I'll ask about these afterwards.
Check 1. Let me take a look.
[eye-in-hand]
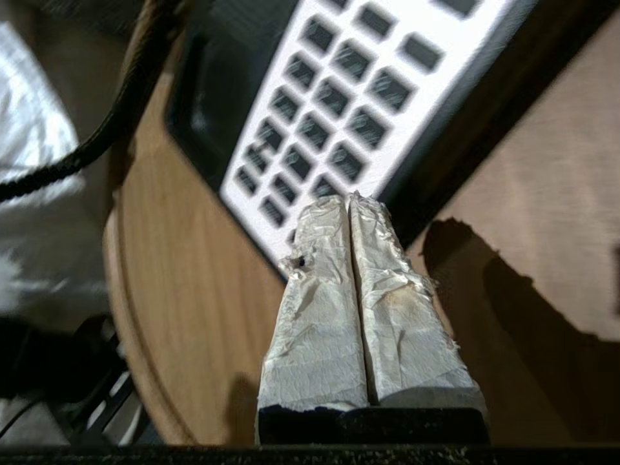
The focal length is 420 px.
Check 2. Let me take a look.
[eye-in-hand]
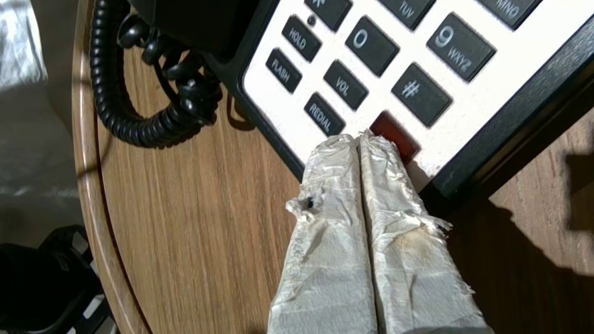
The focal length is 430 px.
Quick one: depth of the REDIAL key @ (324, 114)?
5.3 inches

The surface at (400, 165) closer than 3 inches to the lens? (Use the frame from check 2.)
no

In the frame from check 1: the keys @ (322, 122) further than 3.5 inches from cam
yes

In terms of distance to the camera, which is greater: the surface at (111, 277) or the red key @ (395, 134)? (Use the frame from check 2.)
the surface at (111, 277)

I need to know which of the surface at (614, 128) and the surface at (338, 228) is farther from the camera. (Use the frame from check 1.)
the surface at (614, 128)

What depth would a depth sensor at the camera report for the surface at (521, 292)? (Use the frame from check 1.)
6.2 inches

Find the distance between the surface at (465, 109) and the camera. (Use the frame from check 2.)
4.1 inches

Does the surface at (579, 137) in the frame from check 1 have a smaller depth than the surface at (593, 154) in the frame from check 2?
no

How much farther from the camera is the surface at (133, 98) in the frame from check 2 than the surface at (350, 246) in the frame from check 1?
6.3 inches

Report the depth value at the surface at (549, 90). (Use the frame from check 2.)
3.6 inches

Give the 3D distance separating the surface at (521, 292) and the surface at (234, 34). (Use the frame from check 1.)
6.6 inches

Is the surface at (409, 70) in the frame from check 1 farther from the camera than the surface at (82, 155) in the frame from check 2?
no

